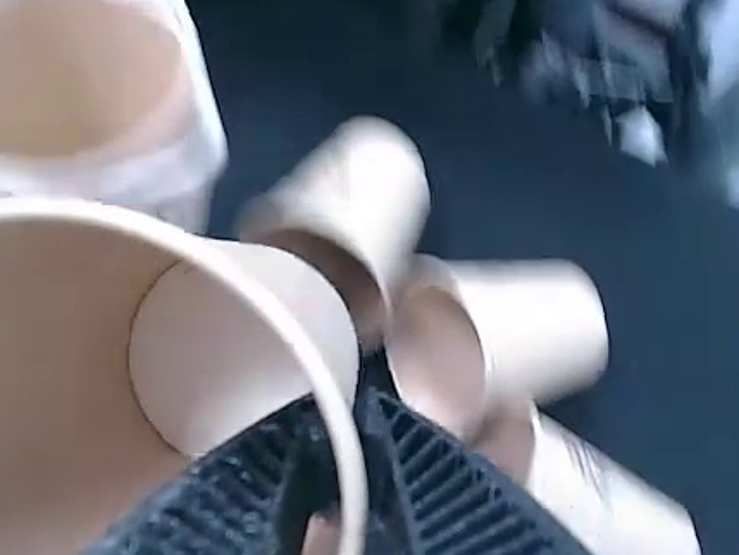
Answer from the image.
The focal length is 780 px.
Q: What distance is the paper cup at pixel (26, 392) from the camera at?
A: 0.164 m
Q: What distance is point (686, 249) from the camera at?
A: 0.530 m
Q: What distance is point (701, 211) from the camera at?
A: 0.552 m
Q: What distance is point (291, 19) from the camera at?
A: 0.525 m
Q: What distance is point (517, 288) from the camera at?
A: 0.354 m
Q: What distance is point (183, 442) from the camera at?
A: 0.197 m
